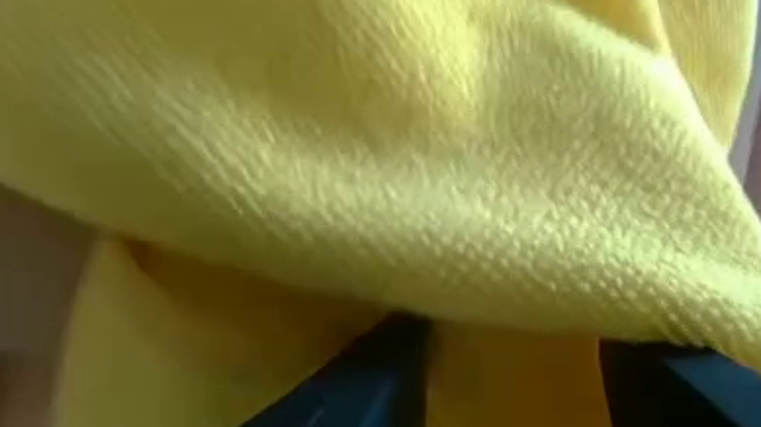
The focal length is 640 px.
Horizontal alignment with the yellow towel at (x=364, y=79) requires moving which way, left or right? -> left
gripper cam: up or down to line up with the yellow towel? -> up
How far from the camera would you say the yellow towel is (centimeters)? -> 9.1
